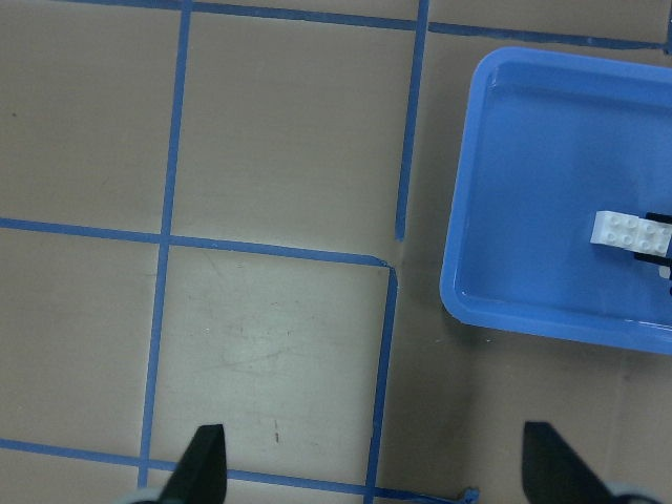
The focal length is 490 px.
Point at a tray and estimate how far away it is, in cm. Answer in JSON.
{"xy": [546, 211], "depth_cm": 49.0}
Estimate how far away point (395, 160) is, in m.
0.498
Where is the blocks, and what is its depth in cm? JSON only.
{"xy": [630, 231], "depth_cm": 46.7}
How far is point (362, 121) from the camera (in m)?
0.499
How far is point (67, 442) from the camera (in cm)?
52.5
